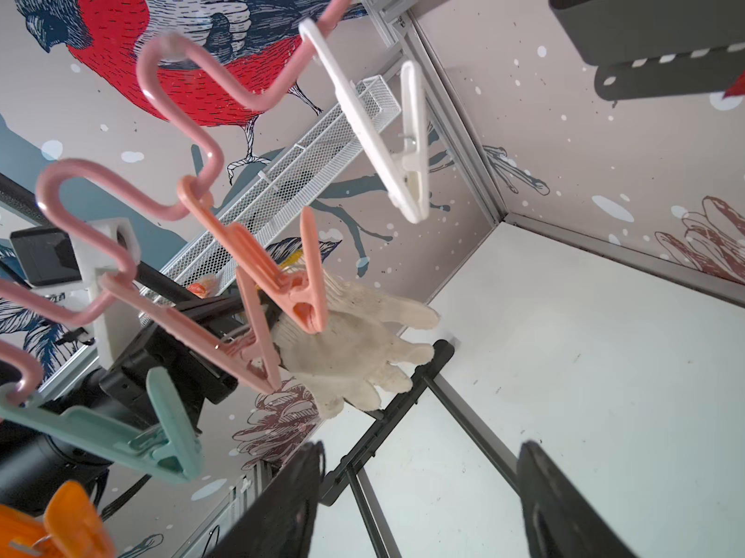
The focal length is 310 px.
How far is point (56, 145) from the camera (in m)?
0.39
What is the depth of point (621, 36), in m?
0.14
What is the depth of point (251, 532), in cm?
6.4
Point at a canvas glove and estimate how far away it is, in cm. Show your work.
Position in the image: (342, 361)
Opposite edges: (307, 389), (401, 297)
Apparent size = sqrt((401 - 307)**2 + (389 - 297)**2) = 132 px
Actual size ~ 11.5 cm
Distance = focal length * actual size / apparent size = 310 * 11.5 / 132 = 27.0 cm
